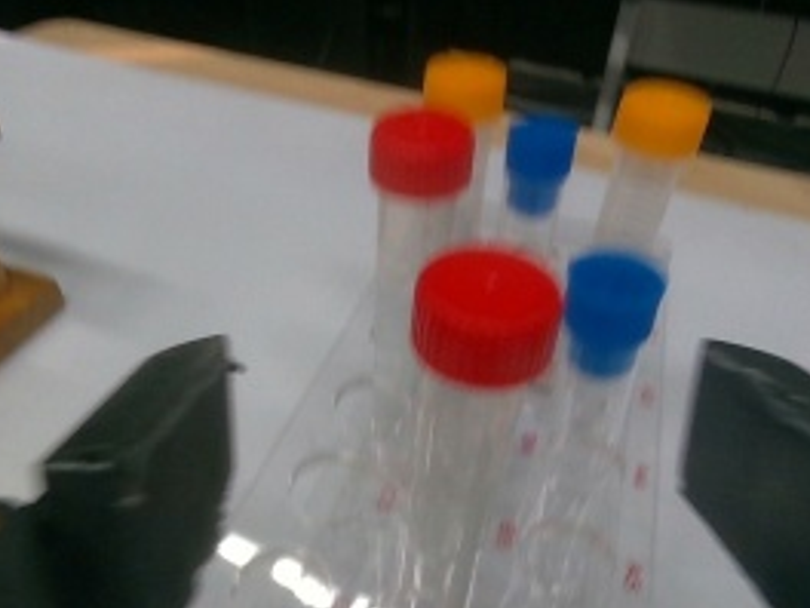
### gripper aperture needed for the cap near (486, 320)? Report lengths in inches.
0.8 inches, roughly.

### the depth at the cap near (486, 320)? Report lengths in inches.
It's about 3.4 inches away.

